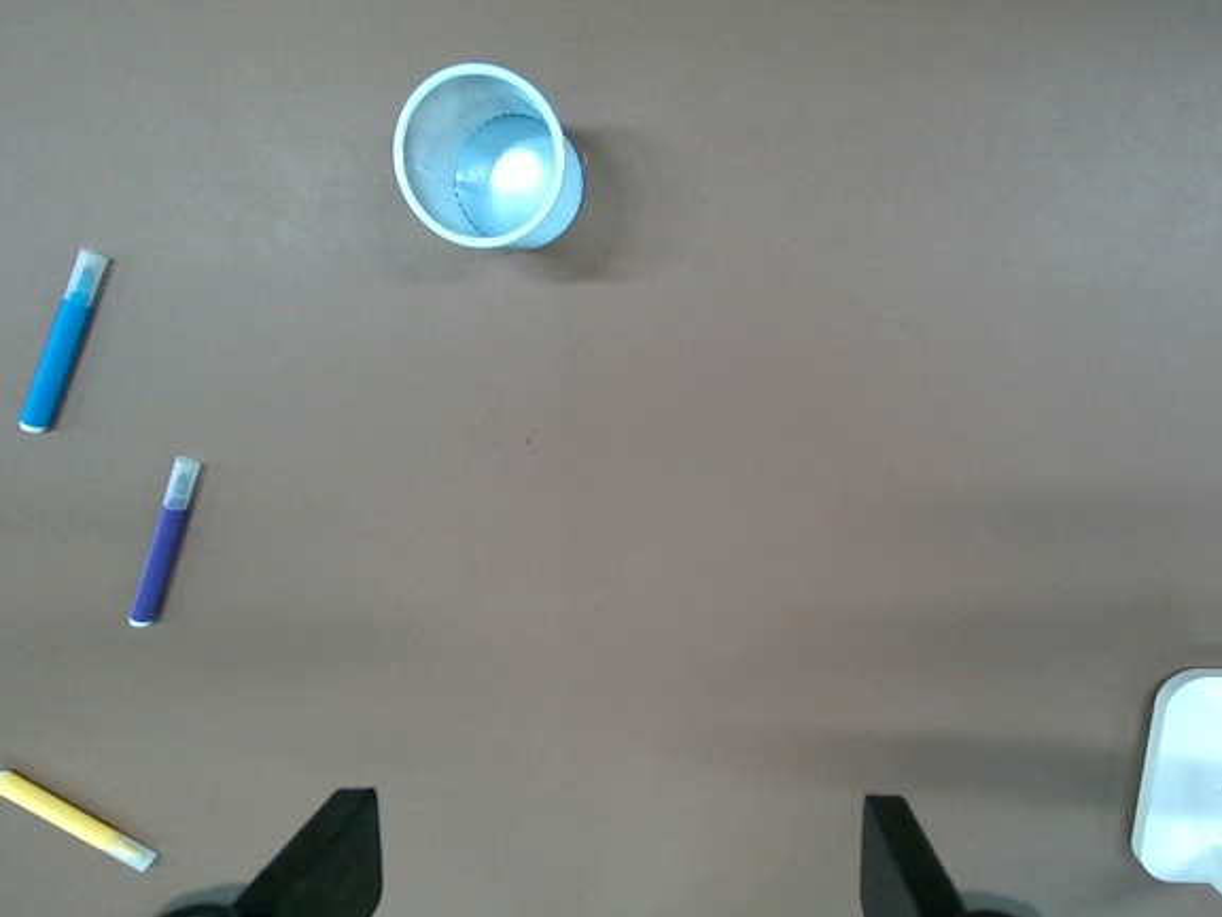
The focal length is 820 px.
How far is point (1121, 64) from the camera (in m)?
0.491
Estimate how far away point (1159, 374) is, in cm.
53.4
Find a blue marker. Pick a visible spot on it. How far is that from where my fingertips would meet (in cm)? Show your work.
Where the fingertips would meet: at (630, 811), depth ≈ 16.4 cm
Blue marker: at (64, 340), depth ≈ 54.0 cm
Ahead = object depth - fingertip depth = 54.0 - 16.4 = 37.6 cm
Right of the fingertips ≈ -40.1 cm
Down from the fingertips ≈ -17.4 cm
Straight-line distance = sqrt(ahead^2 + right^2 + down^2) = sqrt(37.6^2 + (-40.1)^2 + (-17.4)^2) = 57.7 cm
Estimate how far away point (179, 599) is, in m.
0.593
